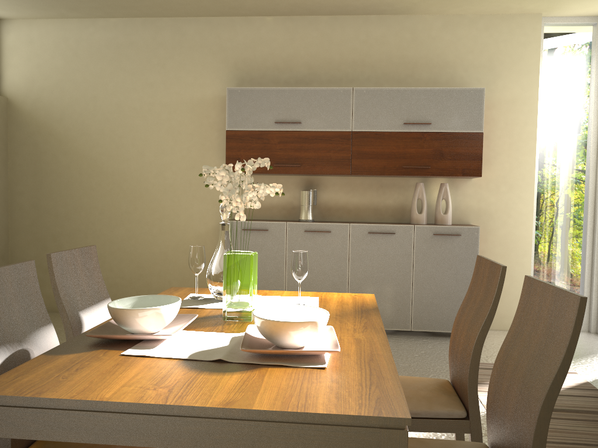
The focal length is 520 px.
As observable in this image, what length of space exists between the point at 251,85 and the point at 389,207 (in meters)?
1.80

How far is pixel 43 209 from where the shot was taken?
5330 millimetres

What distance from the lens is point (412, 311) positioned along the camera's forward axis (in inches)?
186

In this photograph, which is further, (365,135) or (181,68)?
(181,68)

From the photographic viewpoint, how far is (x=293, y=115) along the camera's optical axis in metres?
4.71

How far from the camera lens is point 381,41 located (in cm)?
494

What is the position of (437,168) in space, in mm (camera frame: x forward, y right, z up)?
(4625, 1233, 493)

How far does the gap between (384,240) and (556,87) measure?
2233 mm

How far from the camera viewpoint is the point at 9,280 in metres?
1.63

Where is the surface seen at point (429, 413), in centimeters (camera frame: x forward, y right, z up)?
(191, 48, -70)

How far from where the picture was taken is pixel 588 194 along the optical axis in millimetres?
4956

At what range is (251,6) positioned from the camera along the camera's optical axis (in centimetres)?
478

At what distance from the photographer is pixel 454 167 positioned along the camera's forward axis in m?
4.61

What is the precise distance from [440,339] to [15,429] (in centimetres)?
397

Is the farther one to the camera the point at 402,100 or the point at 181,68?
the point at 181,68

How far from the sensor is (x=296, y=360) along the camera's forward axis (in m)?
1.45

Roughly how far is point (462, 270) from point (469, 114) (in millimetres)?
1397

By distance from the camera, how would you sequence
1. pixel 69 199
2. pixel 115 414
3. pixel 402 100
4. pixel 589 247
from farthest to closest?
pixel 69 199 → pixel 589 247 → pixel 402 100 → pixel 115 414

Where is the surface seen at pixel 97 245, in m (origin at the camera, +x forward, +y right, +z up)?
(5.30, -2.06, -0.22)

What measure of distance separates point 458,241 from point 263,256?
5.82 ft

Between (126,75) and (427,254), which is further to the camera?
(126,75)

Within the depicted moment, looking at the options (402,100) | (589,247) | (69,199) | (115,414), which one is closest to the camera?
(115,414)

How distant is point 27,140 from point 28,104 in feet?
1.21
